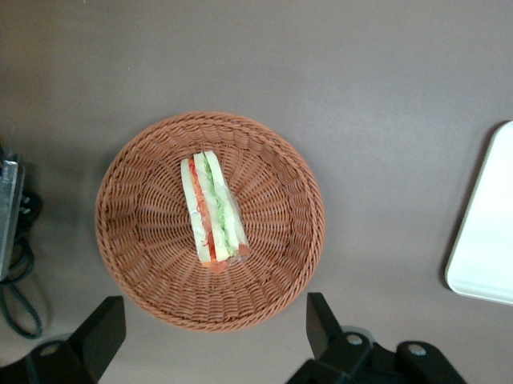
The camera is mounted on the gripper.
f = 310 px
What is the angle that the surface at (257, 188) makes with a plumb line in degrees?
about 87 deg
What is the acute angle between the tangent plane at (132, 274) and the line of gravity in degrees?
about 26 deg
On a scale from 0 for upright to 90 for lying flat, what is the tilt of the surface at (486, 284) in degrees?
about 89 deg
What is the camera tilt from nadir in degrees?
about 10 deg
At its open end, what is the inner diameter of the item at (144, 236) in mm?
about 271 mm
